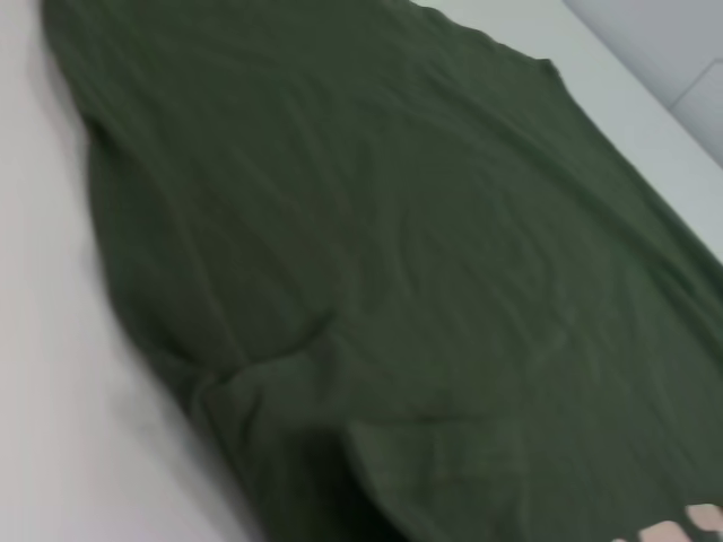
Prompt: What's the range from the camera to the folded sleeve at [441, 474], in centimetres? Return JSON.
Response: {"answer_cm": 23.4}

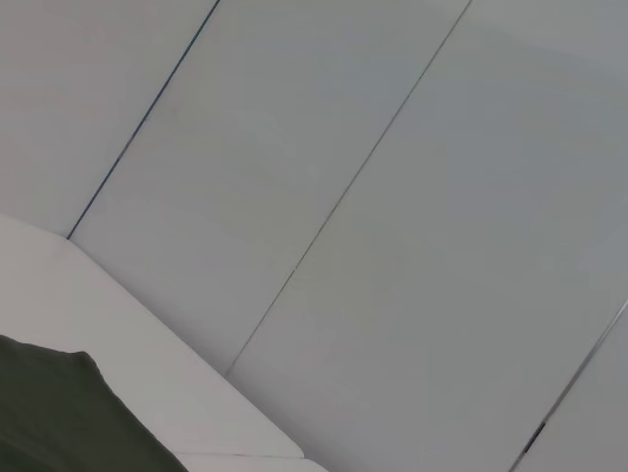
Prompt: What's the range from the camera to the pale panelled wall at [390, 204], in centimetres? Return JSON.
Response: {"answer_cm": 100.9}

